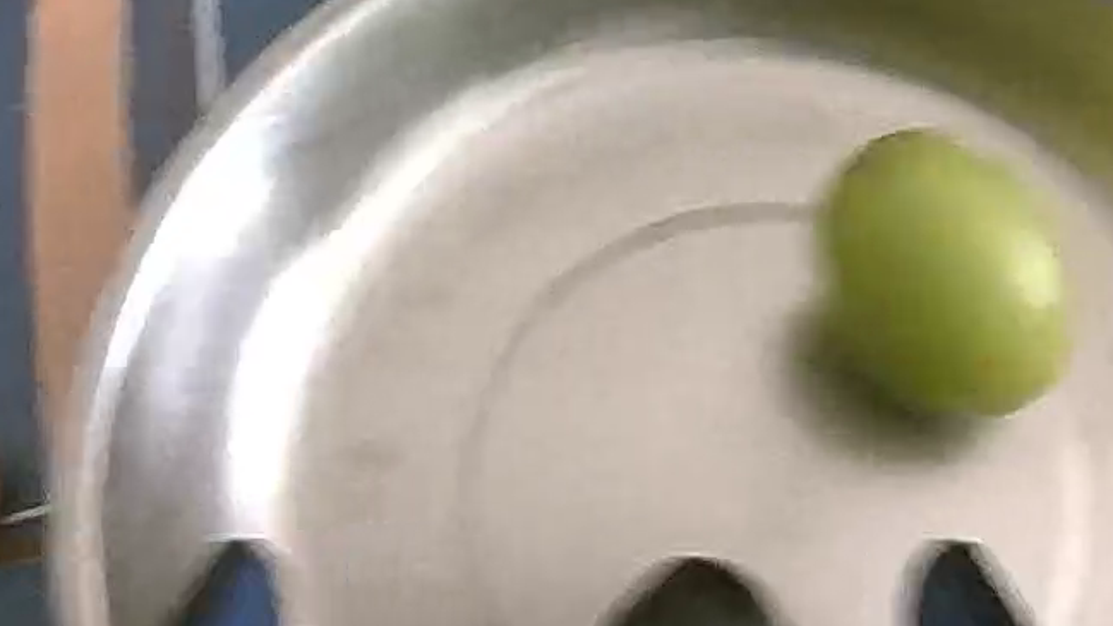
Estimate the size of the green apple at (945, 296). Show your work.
Actual size ≈ 4.6 cm
Opposite edges: (934, 133), (953, 413)
Apparent size = √((953 − 934)² + (413 − 133)²) = 281 px
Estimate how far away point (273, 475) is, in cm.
18.1
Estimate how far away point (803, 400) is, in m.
0.188
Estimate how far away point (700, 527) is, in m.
0.180
